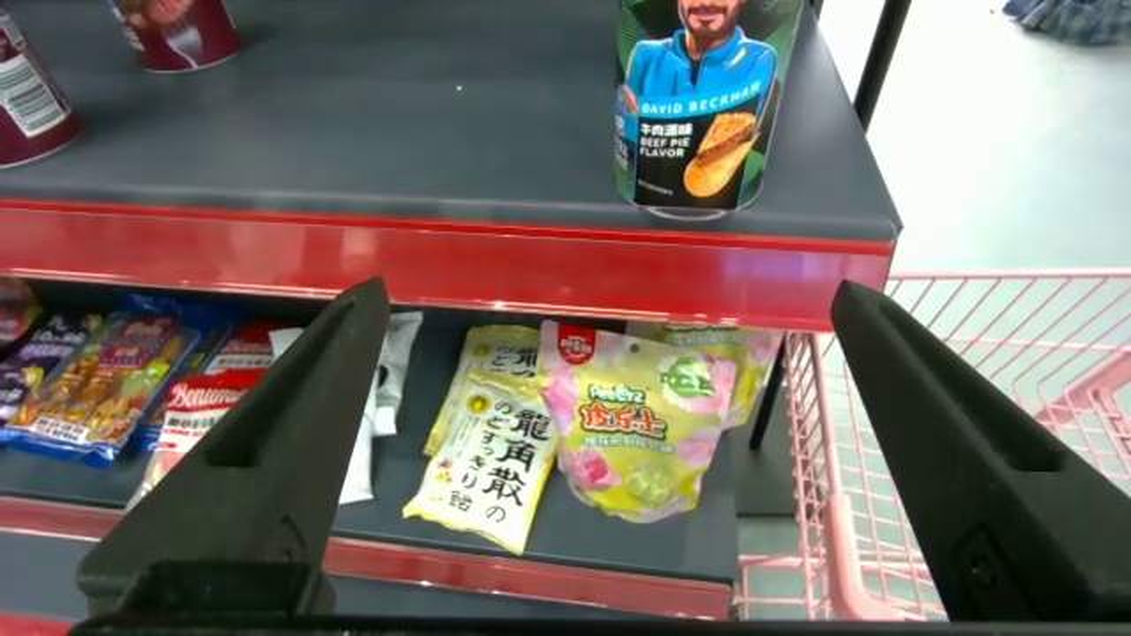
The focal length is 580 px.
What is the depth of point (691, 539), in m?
0.566
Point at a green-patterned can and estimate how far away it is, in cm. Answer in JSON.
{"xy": [704, 46], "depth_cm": 19.0}
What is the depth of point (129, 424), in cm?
66.2
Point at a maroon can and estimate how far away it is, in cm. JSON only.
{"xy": [182, 34], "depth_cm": 37.0}
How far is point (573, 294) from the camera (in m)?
0.253
